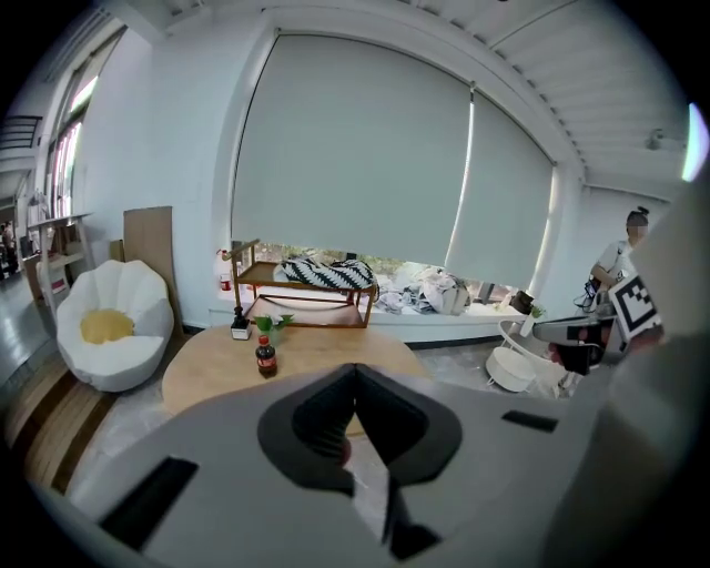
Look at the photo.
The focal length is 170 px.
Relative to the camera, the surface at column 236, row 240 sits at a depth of 1052 mm.
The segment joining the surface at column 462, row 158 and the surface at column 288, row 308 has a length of 1743 mm.
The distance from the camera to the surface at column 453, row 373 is 1206 mm.
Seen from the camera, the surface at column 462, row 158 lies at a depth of 1043 mm.
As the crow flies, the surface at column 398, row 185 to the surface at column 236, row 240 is 1232 mm.
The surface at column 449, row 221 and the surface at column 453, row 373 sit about 1281 mm from each other.
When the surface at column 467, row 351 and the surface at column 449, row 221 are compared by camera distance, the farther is the surface at column 467, row 351.
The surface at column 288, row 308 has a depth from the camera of 960 mm.
